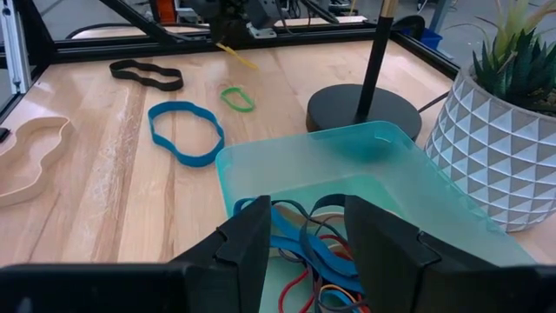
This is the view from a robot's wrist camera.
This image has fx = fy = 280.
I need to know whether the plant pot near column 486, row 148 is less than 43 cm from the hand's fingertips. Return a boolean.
true
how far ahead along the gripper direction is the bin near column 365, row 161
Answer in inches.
Roughly 9 in ahead of the tips.
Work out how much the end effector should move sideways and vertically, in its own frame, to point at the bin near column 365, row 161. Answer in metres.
Shift 0.09 m to the right and 0.06 m down.
